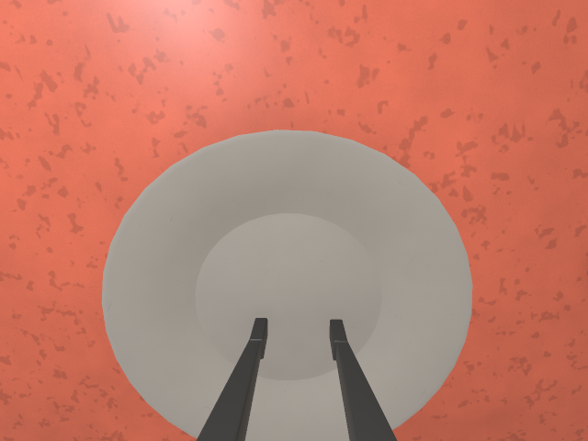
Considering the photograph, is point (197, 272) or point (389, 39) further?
point (197, 272)

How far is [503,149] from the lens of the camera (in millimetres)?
150

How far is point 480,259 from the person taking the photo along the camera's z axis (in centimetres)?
16.7

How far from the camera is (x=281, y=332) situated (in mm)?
173

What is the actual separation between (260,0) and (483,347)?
0.252 meters

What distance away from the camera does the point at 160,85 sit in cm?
14.1

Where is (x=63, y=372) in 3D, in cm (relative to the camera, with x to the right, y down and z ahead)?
(-16.1, 10.6, 18.4)

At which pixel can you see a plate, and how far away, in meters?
(293, 269), 0.163 meters

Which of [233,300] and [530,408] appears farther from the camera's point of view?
[530,408]

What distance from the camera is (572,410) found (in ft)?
0.646

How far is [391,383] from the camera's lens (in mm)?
171

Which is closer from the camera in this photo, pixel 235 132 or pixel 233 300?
pixel 235 132

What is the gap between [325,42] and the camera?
137 millimetres

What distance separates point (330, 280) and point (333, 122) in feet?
0.307

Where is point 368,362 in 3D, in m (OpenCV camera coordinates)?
(0.050, 0.095, 0.176)

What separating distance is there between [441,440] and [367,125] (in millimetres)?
240

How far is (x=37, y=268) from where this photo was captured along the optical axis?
16.5 centimetres

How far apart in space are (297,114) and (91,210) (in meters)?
0.133
